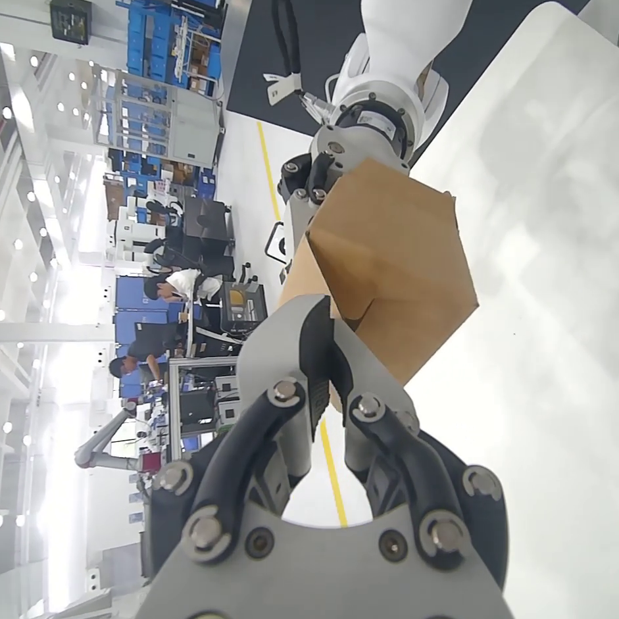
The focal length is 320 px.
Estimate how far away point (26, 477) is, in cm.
481.1
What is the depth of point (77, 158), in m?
5.808
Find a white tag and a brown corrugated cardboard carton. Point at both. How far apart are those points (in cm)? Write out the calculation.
White tag: at (281, 87), depth ≈ 21.6 cm
Brown corrugated cardboard carton: at (381, 247), depth ≈ 14.3 cm
Gap across the image ≈ 14.3 cm
Depth gap = 21.6 - 14.3 = 7.3 cm
Straight-line distance = sqrt(gap across the image^2 + depth gap^2) = sqrt(14.3^2 + 7.3^2) = 16.1 cm
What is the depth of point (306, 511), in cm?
235.4
